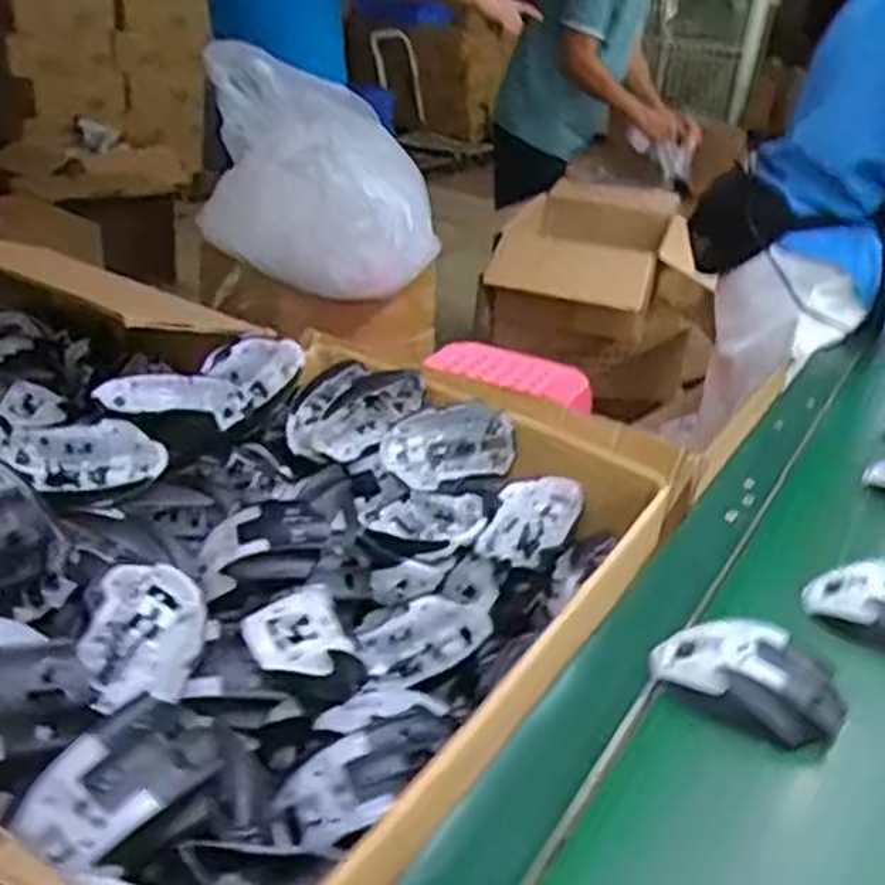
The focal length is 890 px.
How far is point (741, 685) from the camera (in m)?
0.545
